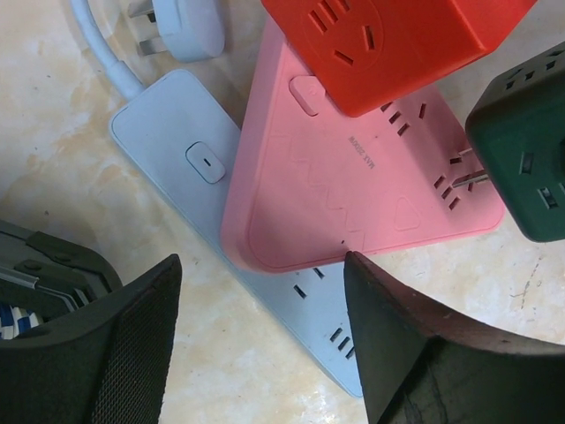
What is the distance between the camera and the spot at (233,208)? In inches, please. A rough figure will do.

about 6 inches

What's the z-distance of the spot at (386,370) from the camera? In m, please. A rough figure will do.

about 0.10 metres

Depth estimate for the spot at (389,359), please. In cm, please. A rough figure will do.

about 10 centimetres

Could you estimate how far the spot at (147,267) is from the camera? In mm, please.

about 196 millimetres

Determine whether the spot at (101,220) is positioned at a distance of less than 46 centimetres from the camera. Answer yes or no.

yes

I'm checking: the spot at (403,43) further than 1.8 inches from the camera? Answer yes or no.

yes

